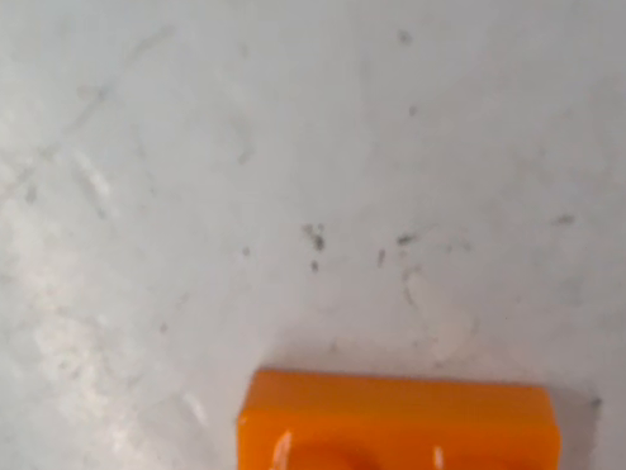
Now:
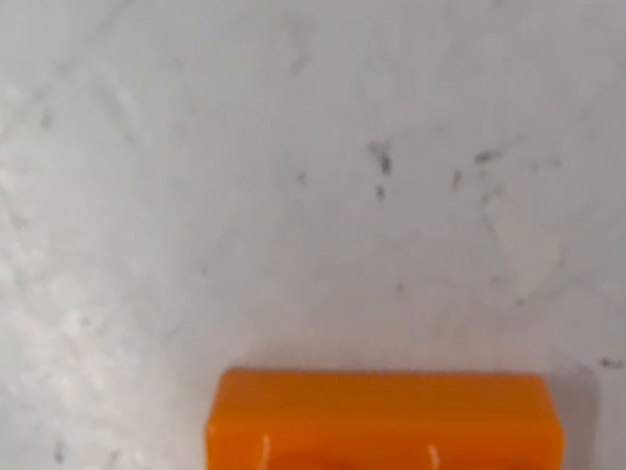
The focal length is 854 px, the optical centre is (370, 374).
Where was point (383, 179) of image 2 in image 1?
[317, 255]
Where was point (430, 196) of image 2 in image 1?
[358, 271]
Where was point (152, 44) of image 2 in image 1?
[121, 136]
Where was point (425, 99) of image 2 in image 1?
[353, 189]
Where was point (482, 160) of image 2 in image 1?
[403, 242]
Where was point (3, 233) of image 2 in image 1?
out of view
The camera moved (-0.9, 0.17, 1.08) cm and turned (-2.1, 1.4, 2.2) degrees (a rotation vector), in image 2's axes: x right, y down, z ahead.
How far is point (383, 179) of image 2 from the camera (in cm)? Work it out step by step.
Same point in image 1: (317, 255)
Lens distortion: small, but non-square pixels can throw off triangulation
Depth: about 7.4 cm
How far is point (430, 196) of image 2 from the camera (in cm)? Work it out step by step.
Same point in image 1: (358, 271)
Lens distortion: small, but non-square pixels can throw off triangulation
Depth: about 7.4 cm
